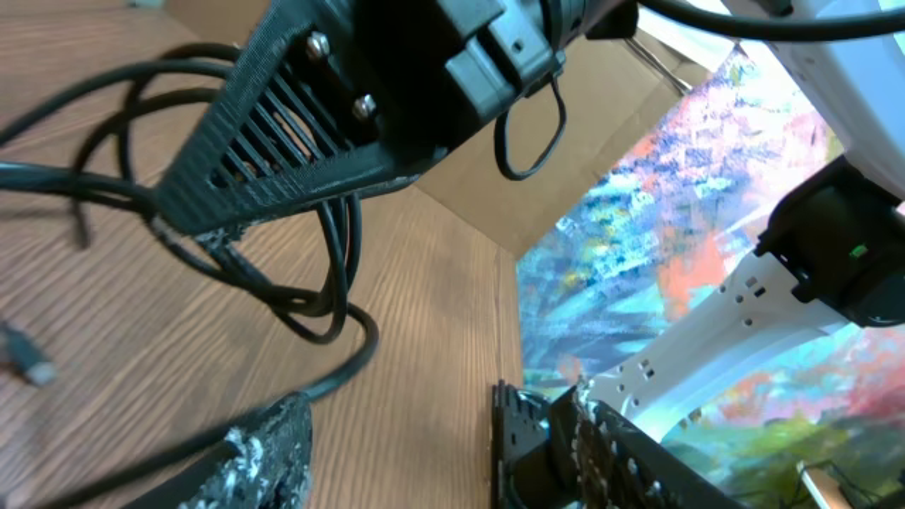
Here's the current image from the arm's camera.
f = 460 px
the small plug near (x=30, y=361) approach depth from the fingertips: 18.4 cm
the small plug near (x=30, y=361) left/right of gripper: Left
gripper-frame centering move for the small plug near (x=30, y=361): Left by 29.9 cm and down by 13.7 cm
